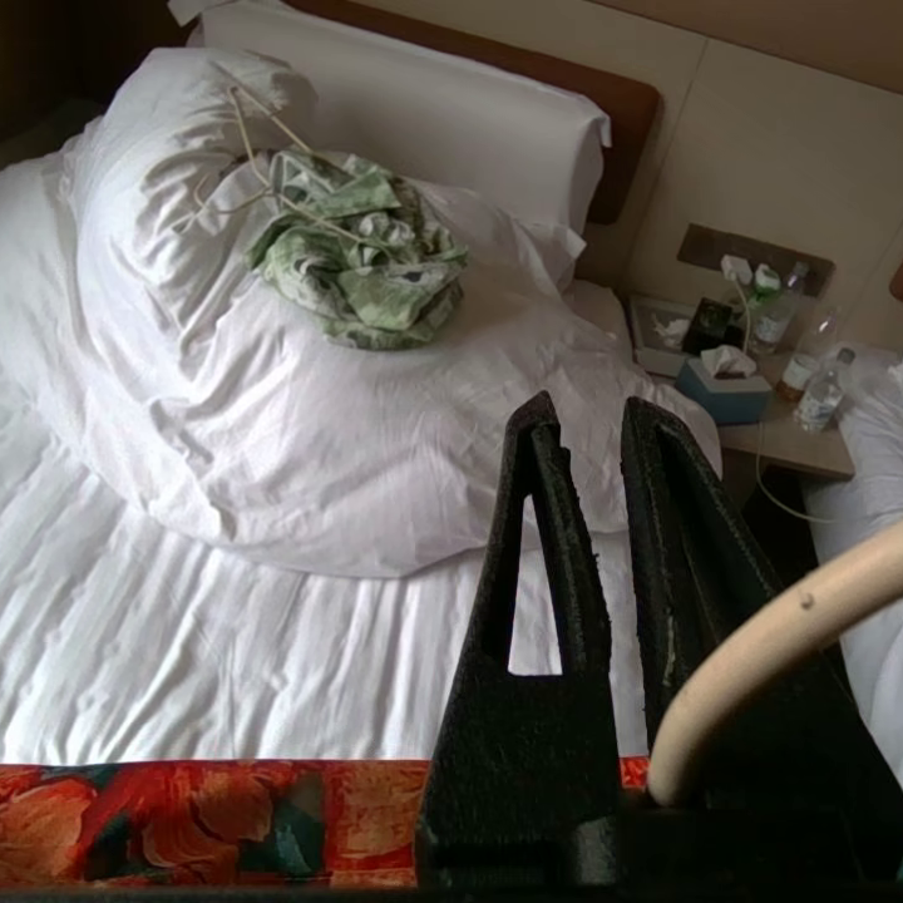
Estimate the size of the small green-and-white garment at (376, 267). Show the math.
True span: about 29.1 cm
Edges: (268, 168), (440, 326)
Span in pixels = sqrt((440 - 268)^2 + (326 - 168)^2) = 234 px
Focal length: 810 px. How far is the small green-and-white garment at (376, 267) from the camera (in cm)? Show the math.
Distance from the camera = focal length * true span / span in pixels = 810 * 29.1 / 234 = 100.7 cm
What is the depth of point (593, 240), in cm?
177.8
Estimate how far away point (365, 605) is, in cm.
102.1
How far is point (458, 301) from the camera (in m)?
1.054
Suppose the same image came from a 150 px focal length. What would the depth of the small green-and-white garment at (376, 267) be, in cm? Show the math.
Distance from the camera = focal length * true span / span in pixels = 150 * 29.1 / 234 = 18.7 cm
